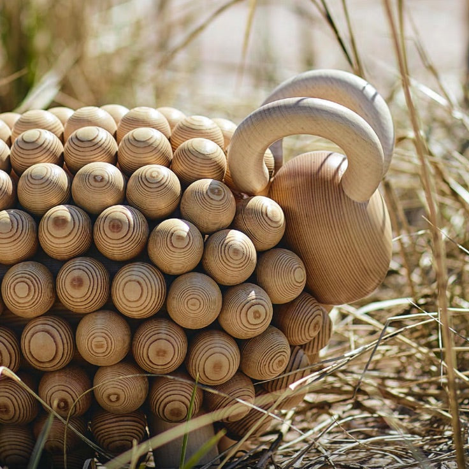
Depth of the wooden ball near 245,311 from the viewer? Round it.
Approximately 94 centimeters.
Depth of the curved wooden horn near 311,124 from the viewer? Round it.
Approximately 95 centimeters.
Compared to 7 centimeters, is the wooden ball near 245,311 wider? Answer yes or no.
No.
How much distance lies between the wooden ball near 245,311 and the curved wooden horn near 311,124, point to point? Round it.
Roughly 19 centimeters.
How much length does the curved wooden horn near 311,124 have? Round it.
About 15 centimeters.
